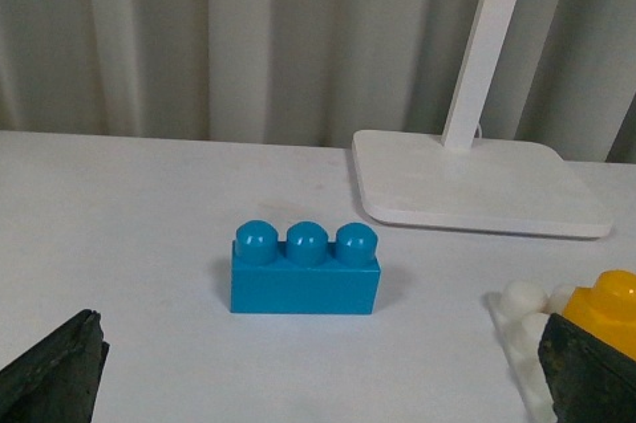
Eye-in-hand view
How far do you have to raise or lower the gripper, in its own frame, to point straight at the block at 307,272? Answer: down by 4.6 in
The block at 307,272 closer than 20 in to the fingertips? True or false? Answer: true
